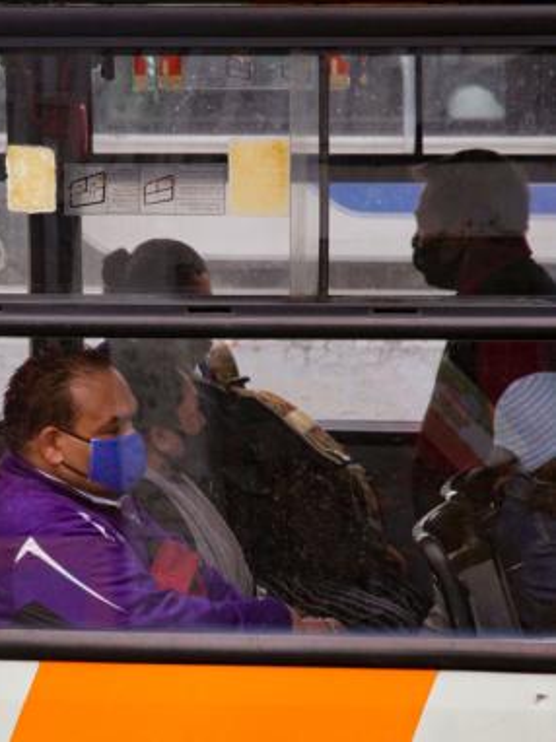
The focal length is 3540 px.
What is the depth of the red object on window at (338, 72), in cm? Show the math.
Edges: (340, 54), (339, 91)
Actual span: about 6.2 cm
Span in the image = sqrt((340 - 339)^2 + (91 - 54)^2) = 37 px
Distance from the camera = focal length * actual span / span in the image = 3540 * 6.2 / 37 = 593.2 cm
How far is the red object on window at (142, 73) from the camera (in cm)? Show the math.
Edges: (141, 55), (142, 91)
Actual span: about 6.2 cm
Span in the image = sqrt((142 - 141)^2 + (91 - 55)^2) = 36 px
Distance from the camera = focal length * actual span / span in the image = 3540 * 6.2 / 36 = 609.7 cm
